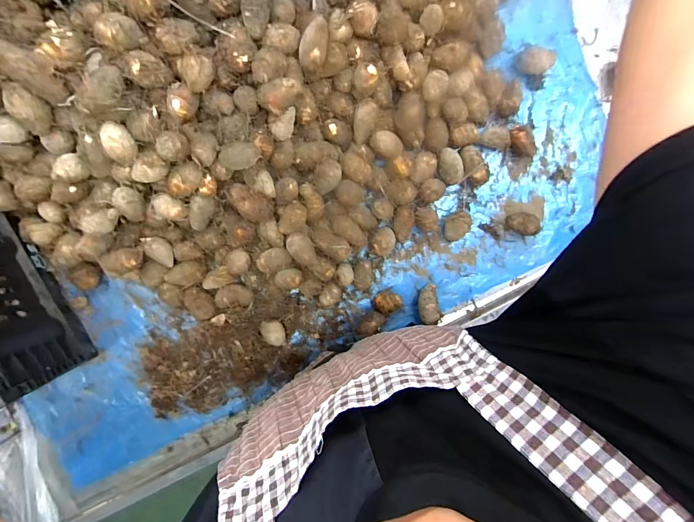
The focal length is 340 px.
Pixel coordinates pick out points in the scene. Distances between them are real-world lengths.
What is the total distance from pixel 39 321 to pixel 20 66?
34.0 centimetres

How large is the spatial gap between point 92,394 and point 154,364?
0.122 meters

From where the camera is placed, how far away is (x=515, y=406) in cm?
19.9

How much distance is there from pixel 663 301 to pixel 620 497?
0.094 meters

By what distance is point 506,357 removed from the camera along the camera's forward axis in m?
0.225

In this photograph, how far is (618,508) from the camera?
0.149 meters

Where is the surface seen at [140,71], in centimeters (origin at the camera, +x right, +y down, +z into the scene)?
(-23.9, -21.9, 40.8)

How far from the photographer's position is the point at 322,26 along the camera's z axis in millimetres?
448

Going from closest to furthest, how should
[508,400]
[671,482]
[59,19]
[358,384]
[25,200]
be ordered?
[671,482], [508,400], [358,384], [59,19], [25,200]

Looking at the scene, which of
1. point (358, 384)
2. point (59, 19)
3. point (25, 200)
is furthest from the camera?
point (25, 200)

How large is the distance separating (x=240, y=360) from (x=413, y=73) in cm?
53.3

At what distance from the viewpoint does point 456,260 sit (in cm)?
59.7

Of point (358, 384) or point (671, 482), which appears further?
point (358, 384)

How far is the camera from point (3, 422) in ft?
1.859

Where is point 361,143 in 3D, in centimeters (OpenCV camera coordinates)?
(2.4, -18.2, 53.9)

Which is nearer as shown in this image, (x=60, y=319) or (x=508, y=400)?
(x=508, y=400)

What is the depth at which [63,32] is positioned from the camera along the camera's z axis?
0.394 metres

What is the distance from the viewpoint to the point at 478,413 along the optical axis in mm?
207

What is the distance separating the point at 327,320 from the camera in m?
0.594

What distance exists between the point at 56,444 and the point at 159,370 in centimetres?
23.1

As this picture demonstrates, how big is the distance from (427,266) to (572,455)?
0.442 metres

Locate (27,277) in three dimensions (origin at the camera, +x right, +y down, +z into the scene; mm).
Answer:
(-481, 26, 523)

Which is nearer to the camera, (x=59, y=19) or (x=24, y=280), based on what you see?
(x=59, y=19)
